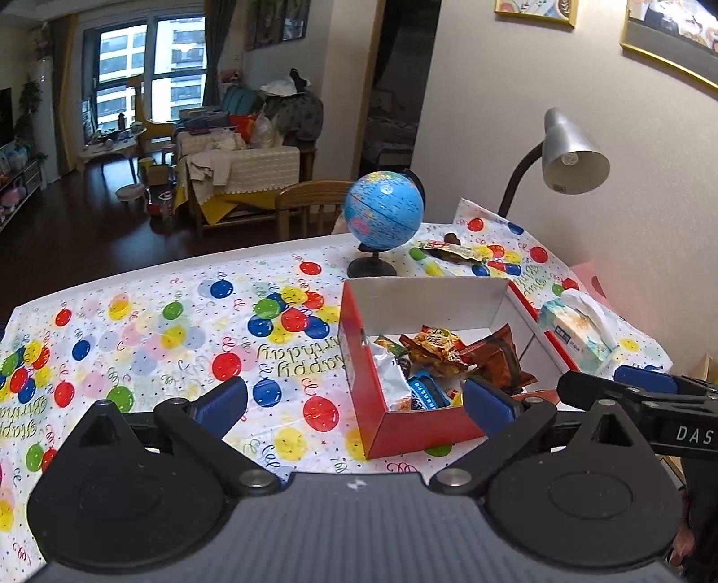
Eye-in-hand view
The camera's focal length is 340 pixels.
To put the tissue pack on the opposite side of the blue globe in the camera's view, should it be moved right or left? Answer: Left
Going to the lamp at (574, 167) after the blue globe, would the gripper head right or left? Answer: Right
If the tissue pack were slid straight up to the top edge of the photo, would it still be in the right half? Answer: Yes
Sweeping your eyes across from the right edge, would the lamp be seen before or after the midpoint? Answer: Before
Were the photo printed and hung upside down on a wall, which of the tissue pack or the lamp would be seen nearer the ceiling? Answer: The tissue pack
